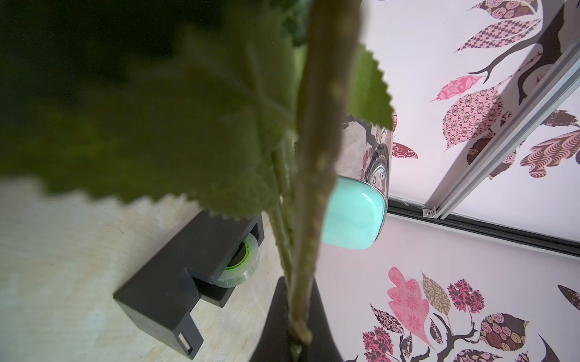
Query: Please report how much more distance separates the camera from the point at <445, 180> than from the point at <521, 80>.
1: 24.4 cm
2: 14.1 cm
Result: 1
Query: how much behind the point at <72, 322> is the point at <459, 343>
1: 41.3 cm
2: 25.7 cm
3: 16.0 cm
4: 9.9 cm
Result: 1
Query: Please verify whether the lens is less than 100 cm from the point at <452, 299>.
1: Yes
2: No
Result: 1
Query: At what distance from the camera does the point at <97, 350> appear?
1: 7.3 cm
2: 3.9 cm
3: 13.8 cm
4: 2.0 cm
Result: 3
